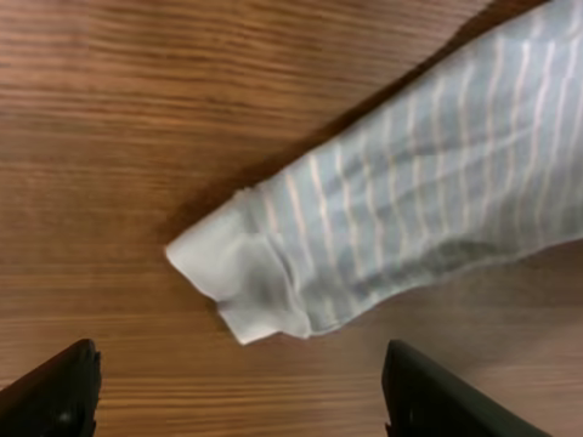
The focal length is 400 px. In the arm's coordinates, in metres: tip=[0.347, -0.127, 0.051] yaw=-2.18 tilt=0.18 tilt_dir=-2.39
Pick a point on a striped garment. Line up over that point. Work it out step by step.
Striped garment: pixel (475, 176)
Spot straight below the gripper: (216, 244)
Offset right in the picture ≈ 0.107 m
Offset up in the picture ≈ 0.016 m
Picture right, in the arm's axes = (cos(yaw), sin(yaw)) = (cos(-2.18), sin(-2.18)) = (-0.572, -0.820)
Picture up, in the arm's axes = (-sin(yaw), cos(yaw)) = (0.820, -0.572)
Move = offset right × picture right + offset up × picture up = 0.107 × (-0.572, -0.820) + 0.016 × (0.820, -0.572) = (-0.048, -0.097) m
Target = tip + move = (0.347, -0.127) + (-0.048, -0.097) = (0.299, -0.224) m
Length of the move = √((-0.048)² + (-0.097)²) = 0.108 m
Lined up before the move (within 0.02 m)? 0.108 ≥ 0.02, so no
